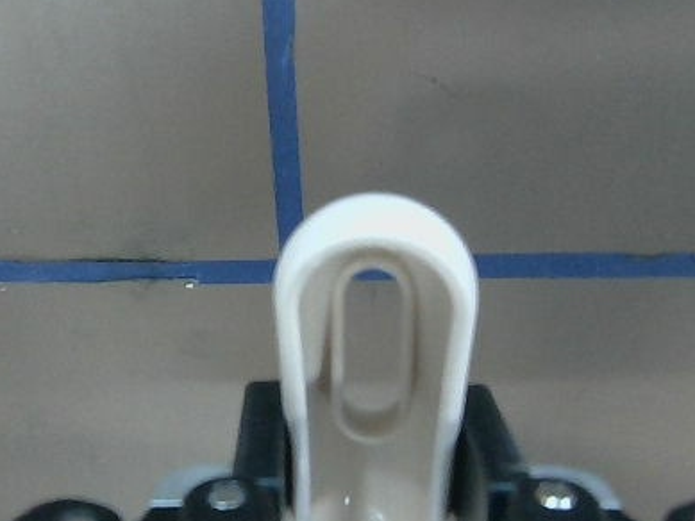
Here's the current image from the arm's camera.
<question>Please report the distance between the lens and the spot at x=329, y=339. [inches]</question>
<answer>Its depth is about 5.6 inches.</answer>
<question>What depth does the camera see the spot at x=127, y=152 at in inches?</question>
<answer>Estimated at 10.9 inches.</answer>
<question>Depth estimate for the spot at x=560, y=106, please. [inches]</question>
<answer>Roughly 10.6 inches.</answer>
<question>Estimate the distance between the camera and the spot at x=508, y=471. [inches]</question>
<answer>4.8 inches.</answer>
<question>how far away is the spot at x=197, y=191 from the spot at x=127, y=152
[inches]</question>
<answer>Straight line: 1.1 inches.</answer>
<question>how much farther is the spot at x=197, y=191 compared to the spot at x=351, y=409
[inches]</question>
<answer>Roughly 5.0 inches.</answer>
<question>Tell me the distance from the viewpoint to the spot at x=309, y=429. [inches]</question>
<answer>Roughly 5.7 inches.</answer>
